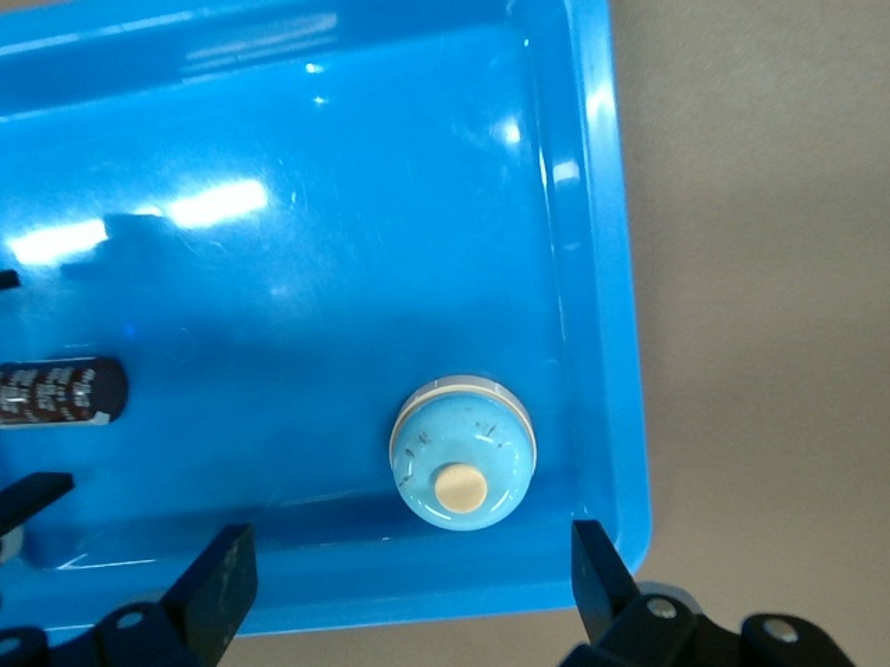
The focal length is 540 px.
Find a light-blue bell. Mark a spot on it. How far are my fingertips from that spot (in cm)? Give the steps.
Where the fingertips would meet: pixel (412, 531), depth ≈ 16.4 cm
Light-blue bell: pixel (462, 452), depth ≈ 20.8 cm
Forward = object depth - fingertip depth = 20.8 - 16.4 = 4.4 cm
Right of the fingertips ≈ 1.6 cm
Down from the fingertips ≈ -1.5 cm
Straight-line distance = sqrt(forward^2 + right^2 + down^2) = sqrt(4.4^2 + 1.6^2 + (-1.5)^2) = 4.9 cm
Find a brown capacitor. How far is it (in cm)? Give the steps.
Pixel: (63, 391)
Edge pixels: (62, 360), (65, 424)
Apparent span = sqrt((65 - 62)^2 + (424 - 360)^2) = 64 px
True span ≈ 2.7 cm
Depth = focal length * true span / apparent span = 540 * 2.7 / 64 = 22.8 cm
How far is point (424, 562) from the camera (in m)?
0.246
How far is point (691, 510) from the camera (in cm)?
25.0
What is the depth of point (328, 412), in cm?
24.5
